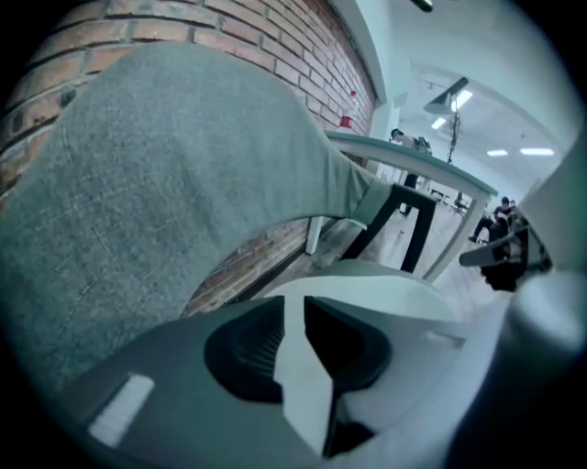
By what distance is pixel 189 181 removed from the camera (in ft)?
0.336

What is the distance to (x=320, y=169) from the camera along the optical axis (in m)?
0.248

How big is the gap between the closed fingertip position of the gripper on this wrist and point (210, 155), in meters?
0.159

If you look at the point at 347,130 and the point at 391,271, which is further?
the point at 347,130

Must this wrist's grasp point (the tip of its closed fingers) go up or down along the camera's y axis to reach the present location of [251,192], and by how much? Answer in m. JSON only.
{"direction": "up", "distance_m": 0.103}

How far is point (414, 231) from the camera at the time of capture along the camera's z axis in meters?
0.264

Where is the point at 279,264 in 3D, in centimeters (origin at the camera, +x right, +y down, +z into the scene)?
(-8.2, 19.4, 74.3)

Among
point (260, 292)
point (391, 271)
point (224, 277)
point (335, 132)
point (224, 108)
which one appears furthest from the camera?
point (260, 292)

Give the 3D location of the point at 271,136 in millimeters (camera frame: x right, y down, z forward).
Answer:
(-33, -132, 173)

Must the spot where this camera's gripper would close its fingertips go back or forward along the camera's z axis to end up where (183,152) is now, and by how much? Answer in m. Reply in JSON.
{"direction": "back", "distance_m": 0.019}

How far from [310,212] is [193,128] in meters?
0.233

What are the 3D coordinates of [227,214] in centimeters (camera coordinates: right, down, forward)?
(-7.9, -1.7, 15.5)

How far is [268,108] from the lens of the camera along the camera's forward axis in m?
0.155

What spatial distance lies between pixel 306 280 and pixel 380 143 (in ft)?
1.880

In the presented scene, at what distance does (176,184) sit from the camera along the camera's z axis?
9.2 centimetres

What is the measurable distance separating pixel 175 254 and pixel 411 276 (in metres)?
0.431

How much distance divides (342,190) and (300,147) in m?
0.126

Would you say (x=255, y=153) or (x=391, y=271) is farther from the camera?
(x=391, y=271)

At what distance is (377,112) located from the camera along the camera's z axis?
1.164 m

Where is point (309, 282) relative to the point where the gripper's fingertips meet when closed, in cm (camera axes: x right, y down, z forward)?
(2.1, 4.6, 13.6)

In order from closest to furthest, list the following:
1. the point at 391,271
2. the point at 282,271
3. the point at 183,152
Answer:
the point at 183,152
the point at 391,271
the point at 282,271

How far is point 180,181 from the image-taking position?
9.4cm

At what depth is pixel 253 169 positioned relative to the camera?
170mm

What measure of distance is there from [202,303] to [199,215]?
0.457m

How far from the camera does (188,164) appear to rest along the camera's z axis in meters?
0.098

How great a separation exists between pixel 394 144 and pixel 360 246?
0.427m
